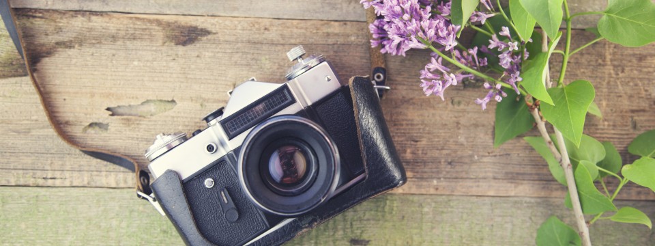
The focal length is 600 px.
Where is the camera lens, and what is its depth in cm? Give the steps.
Pixel: (288, 165)
Edges: (237, 167), (338, 163)
Apparent span = sqrt((338 - 237)^2 + (167 - 163)^2) = 101 px
Physical span: about 6.0 cm
Depth = focal length * physical span / apparent span = 600 * 6.0 / 101 = 35.6 cm
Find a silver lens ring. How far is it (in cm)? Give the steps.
Pixel: (254, 138)
Edges: (238, 165), (339, 161)
Apparent span = sqrt((339 - 238)^2 + (165 - 161)^2) = 101 px
Physical span: about 5.9 cm
Depth = focal length * physical span / apparent span = 600 * 5.9 / 101 = 35.0 cm
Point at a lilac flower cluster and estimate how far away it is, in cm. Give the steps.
Pixel: (506, 64)
Edges: (497, 101), (508, 28)
Apparent span = sqrt((508 - 497)^2 + (101 - 28)^2) = 74 px
Physical span: about 4.6 cm
Depth = focal length * physical span / apparent span = 600 * 4.6 / 74 = 37.3 cm
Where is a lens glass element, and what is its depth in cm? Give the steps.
Pixel: (288, 165)
Edges: (283, 185), (293, 145)
Apparent span = sqrt((293 - 283)^2 + (185 - 145)^2) = 41 px
Physical span: about 2.5 cm
Depth = focal length * physical span / apparent span = 600 * 2.5 / 41 = 36.6 cm
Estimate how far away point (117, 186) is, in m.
0.438
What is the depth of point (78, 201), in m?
0.438
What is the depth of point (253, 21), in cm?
43.9
